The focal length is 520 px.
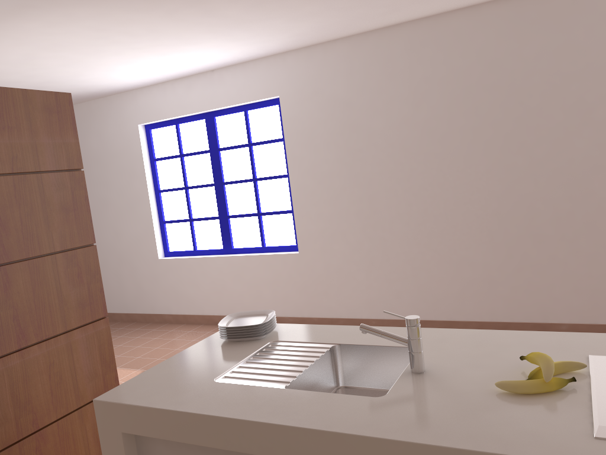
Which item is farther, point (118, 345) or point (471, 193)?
point (118, 345)

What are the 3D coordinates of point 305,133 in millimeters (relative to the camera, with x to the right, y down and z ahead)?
(24, -833, 4633)

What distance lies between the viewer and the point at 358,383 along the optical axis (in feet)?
6.38

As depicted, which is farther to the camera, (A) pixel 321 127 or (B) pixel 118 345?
(B) pixel 118 345

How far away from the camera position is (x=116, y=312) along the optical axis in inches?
239

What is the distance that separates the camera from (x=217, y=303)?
5.37 meters

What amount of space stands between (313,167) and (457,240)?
1383mm

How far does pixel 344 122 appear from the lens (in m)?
4.45

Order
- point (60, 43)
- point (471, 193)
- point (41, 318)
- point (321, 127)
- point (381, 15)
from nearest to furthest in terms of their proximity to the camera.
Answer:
point (41, 318)
point (60, 43)
point (381, 15)
point (471, 193)
point (321, 127)

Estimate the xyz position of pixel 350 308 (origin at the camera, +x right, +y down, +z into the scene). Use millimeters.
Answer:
(426, 722, 4688)

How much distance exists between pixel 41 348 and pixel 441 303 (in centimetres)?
299

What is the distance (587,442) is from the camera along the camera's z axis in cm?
113

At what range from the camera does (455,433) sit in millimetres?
1228

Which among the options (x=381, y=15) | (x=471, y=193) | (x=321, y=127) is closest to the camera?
(x=381, y=15)

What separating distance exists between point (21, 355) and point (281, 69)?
10.5 feet

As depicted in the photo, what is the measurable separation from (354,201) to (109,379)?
8.13 ft

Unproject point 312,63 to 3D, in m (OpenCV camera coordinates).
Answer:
(0.08, -1.40, 4.50)

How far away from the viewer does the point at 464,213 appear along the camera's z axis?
4.11 metres

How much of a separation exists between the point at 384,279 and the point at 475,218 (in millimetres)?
920

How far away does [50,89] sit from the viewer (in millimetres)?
4915

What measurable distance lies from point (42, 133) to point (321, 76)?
2527 millimetres

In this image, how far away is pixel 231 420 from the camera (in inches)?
57.3

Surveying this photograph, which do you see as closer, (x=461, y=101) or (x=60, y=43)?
(x=60, y=43)
